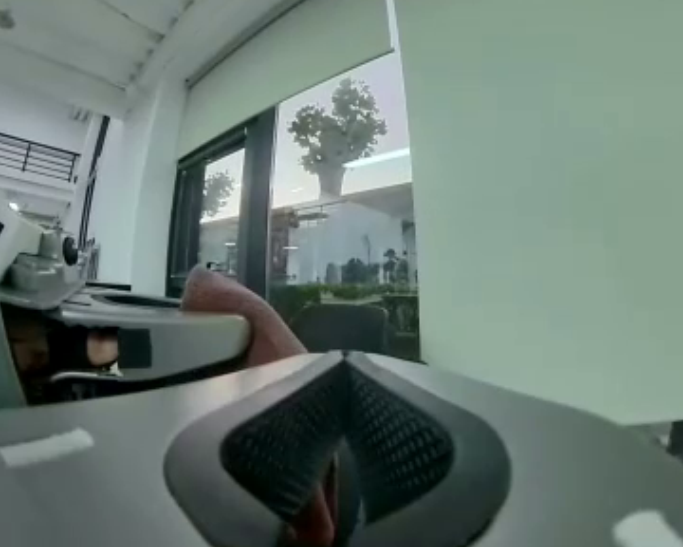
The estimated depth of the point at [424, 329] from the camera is 79.0 centimeters.
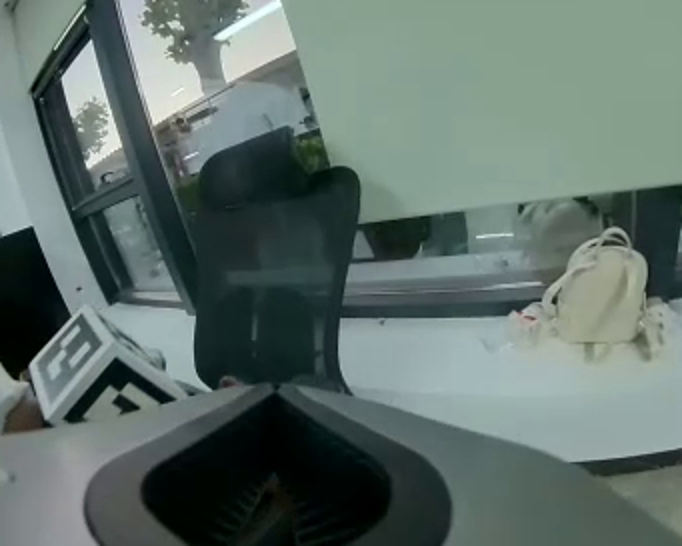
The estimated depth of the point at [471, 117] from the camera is 59.0 centimeters.
